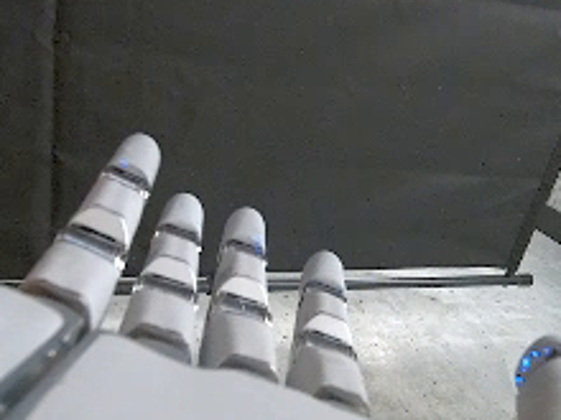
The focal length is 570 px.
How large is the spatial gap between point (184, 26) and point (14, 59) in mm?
178

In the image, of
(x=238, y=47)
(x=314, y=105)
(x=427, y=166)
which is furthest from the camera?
(x=427, y=166)

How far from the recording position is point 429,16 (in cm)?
72.5

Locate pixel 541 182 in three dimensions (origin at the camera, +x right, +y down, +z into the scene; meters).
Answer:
(0.424, -0.041, 0.917)

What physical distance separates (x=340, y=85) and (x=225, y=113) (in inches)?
5.94

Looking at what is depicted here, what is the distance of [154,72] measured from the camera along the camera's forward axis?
0.64m

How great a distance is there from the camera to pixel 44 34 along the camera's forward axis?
0.59m

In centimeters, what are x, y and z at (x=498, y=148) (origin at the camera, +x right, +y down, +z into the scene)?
(33.0, -8.4, 85.7)

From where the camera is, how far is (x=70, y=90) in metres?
0.62

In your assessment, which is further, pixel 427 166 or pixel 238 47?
pixel 427 166

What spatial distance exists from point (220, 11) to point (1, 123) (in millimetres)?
261

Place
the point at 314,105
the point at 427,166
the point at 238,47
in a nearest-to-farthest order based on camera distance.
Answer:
the point at 238,47 < the point at 314,105 < the point at 427,166

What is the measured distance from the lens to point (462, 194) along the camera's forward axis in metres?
0.87

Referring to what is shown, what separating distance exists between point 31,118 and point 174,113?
0.15 meters

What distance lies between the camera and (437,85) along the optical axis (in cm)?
77.2

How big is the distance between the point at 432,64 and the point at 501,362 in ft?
1.55

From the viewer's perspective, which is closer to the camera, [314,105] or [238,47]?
[238,47]

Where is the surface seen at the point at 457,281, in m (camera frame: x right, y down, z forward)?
(0.299, 0.112, 0.947)

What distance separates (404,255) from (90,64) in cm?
52.3

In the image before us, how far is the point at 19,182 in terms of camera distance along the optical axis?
641mm

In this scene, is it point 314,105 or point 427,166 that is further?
point 427,166

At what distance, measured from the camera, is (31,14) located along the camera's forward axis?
0.58 metres

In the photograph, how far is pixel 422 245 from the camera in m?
0.89
